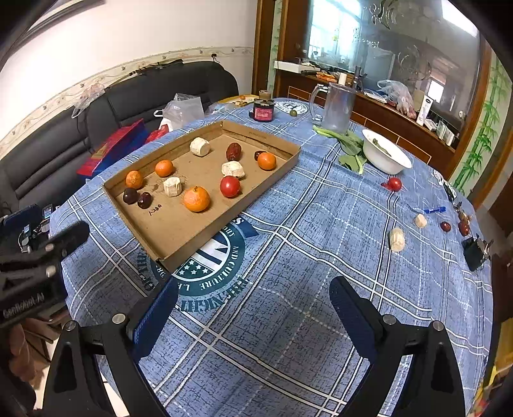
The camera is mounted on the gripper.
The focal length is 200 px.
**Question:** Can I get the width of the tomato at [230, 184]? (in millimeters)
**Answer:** approx. 30 mm

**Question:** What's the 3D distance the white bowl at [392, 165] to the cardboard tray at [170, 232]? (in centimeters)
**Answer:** approx. 45.7 cm

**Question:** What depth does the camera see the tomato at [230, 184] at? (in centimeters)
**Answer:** approx. 27.6 cm

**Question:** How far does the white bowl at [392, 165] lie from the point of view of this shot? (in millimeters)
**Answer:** approx. 348 mm

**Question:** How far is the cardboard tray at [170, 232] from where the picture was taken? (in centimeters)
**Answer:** approx. 24.4 cm

